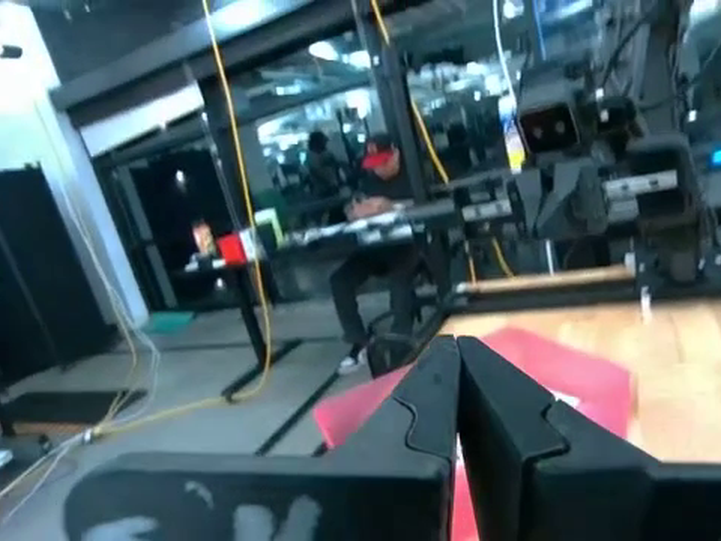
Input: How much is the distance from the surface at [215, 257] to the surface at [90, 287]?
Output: Straight-line distance, the surface at [215, 257] to the surface at [90, 287]: 7.6 feet.
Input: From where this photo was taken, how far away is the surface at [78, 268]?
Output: Seen from the camera, the surface at [78, 268] lies at a depth of 14.6 feet.
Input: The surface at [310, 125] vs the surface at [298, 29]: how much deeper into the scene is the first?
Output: From the camera, the surface at [310, 125] is more distant than the surface at [298, 29] by 2.4 feet.
